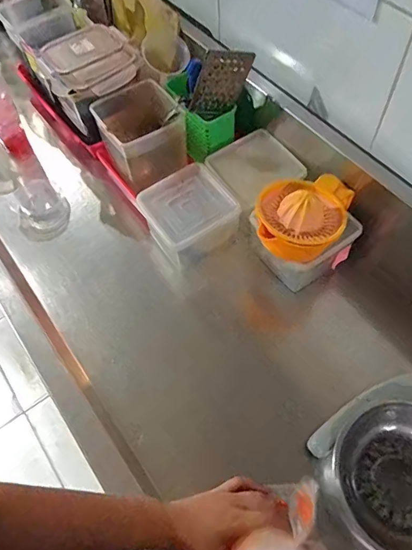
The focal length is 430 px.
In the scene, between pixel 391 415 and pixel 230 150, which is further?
pixel 230 150

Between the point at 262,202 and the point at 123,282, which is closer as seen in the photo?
the point at 262,202

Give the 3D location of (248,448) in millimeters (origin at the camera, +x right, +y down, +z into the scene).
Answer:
(76, 306, 739)

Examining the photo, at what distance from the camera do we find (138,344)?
0.778 meters

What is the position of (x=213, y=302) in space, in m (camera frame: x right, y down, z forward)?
(0.015, 0.052, 0.795)

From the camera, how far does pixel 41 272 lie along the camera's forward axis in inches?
31.41

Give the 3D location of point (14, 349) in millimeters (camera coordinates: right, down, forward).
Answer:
(-753, 294, 1659)

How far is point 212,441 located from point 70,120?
0.697m

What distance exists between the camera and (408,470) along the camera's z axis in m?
0.593

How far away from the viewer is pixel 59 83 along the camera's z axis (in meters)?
0.823

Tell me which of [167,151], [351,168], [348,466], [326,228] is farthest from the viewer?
[167,151]

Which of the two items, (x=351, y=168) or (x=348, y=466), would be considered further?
(x=351, y=168)

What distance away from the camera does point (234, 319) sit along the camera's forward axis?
0.796 m

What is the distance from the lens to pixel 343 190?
693 millimetres

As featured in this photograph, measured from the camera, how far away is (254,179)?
744 millimetres

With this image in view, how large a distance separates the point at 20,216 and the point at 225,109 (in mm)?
447

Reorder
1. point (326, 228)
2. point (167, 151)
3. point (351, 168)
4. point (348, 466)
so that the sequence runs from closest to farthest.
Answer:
point (348, 466) < point (326, 228) < point (351, 168) < point (167, 151)

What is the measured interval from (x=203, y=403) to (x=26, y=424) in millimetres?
1067

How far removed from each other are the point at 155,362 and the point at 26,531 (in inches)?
15.21

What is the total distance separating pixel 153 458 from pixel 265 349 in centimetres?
27.9

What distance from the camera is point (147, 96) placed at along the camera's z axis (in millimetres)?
814

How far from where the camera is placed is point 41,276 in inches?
31.31

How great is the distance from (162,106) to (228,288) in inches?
14.43
